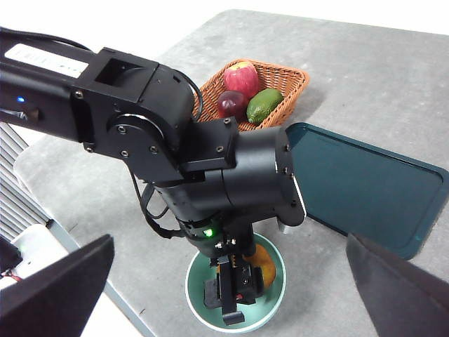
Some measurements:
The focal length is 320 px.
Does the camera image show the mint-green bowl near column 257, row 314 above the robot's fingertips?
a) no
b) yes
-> a)
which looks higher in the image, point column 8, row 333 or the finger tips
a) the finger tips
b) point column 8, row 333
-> a)
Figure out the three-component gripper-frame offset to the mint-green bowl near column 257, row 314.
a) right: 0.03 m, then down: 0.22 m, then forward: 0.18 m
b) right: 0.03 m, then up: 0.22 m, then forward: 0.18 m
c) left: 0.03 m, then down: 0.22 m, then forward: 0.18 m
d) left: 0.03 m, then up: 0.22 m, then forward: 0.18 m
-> a)
